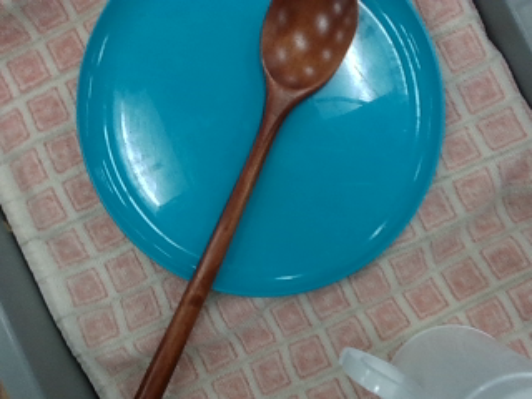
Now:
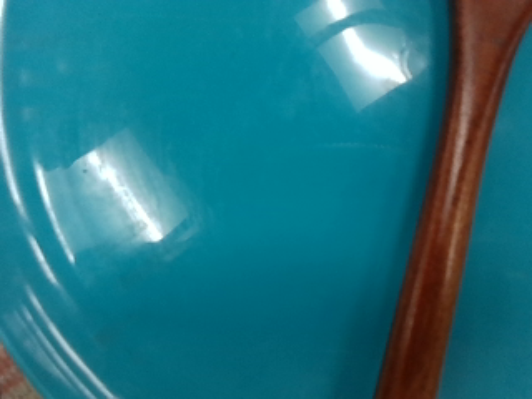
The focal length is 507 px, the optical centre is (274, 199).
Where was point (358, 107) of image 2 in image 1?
[232, 128]
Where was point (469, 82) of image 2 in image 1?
[267, 127]
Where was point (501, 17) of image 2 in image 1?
[282, 107]
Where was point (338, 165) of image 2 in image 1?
[221, 147]
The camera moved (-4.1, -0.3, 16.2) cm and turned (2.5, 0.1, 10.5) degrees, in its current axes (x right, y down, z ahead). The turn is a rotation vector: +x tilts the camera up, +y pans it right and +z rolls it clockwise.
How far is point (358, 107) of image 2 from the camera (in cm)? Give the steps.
Match in image 1: (232, 128)
Lens distortion: small
With the camera's turn undone = (232, 128) rotated by (-2.5, -0.1, -10.5) degrees = (221, 159)
Disparity in x = 221 - 358 = -137 px
Pixels from centre = 221 - 274 = -53 px
Depth = (focal length · move right - pixels from centre · move ahead) / disparity = (507 · (-4.1) - (-53) · 16.2) / (-137) = (-2078.7 - (-858.6)) / (-137) = -1220.1 / (-137) = 8.9 cm
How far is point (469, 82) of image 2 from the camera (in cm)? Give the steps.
Match in image 1: (267, 127)
Lens distortion: small
With the camera's turn undone = (267, 127) rotated by (-2.5, -0.1, -10.5) degrees = (255, 152)
Disparity in x = 255 - 469 = -214 px
Pixels from centre = 255 - 274 = -19 px
Depth = (focal length · move right - pixels from centre · move ahead) / disparity = (507 · (-4.1) - (-19) · 16.2) / (-214) = (-2078.7 - (-307.8)) / (-214) = -1770.9 / (-214) = 8.3 cm
